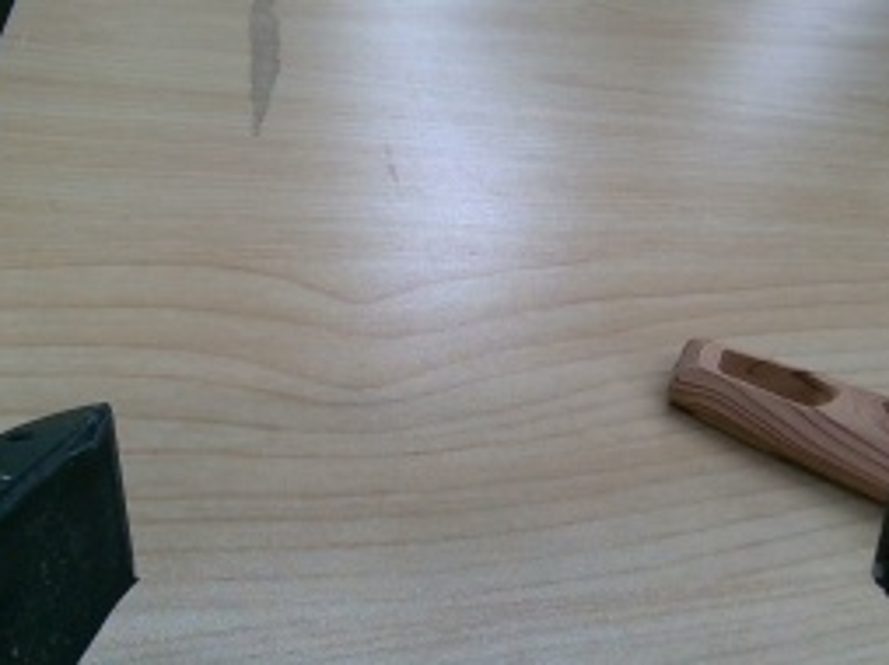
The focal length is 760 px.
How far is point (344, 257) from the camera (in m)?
0.172
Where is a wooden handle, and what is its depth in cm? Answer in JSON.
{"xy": [817, 421], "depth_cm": 14.3}
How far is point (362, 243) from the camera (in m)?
0.176
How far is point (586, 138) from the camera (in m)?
0.222
